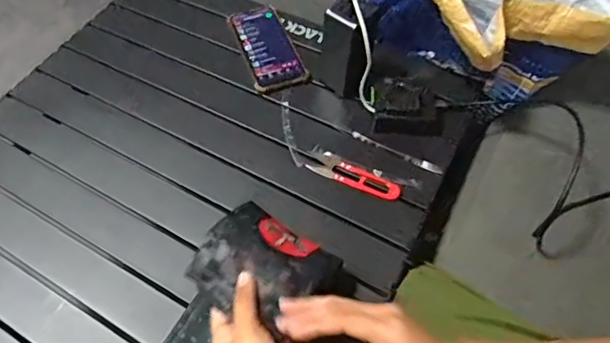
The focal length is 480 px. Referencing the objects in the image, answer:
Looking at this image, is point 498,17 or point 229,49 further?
point 229,49

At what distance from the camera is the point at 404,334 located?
15.10 inches

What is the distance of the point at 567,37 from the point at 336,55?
0.335 m

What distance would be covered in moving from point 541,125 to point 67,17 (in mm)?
1256

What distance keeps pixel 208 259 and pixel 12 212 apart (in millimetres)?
303

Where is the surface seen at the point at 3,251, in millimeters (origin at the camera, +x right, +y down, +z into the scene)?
(-354, 95, 538)

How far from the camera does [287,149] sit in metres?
0.632

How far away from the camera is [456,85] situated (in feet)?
2.354

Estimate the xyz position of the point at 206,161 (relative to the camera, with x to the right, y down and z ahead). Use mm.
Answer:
(-129, -14, 618)

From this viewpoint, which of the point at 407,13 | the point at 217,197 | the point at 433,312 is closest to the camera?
the point at 433,312

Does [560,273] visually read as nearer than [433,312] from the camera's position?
No

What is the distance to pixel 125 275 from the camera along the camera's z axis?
1.747 feet

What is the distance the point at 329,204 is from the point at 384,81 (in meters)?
0.185

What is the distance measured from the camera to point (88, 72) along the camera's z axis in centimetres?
69.3

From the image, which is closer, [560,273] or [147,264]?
[147,264]

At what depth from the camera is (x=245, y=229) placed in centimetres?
46.7

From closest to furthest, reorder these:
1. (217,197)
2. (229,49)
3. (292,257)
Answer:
(292,257) < (217,197) < (229,49)

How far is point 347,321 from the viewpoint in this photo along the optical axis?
0.382m

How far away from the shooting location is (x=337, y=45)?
810mm

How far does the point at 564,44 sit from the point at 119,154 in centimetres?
58.7

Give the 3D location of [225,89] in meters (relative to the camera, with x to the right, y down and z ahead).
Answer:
(-0.116, -0.119, 0.683)

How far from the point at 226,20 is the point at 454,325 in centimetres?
53.4

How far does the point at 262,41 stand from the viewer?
28.33 inches
